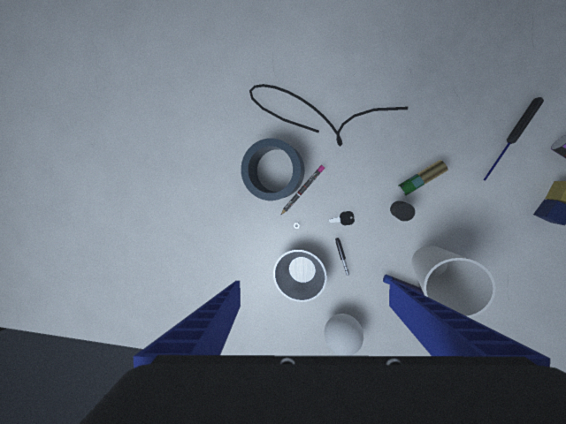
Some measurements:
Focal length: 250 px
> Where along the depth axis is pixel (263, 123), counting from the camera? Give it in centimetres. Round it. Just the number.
45
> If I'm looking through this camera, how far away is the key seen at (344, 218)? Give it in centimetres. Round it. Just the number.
44
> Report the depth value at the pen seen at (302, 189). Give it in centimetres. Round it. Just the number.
44
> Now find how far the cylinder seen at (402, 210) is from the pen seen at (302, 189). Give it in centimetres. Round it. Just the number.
16
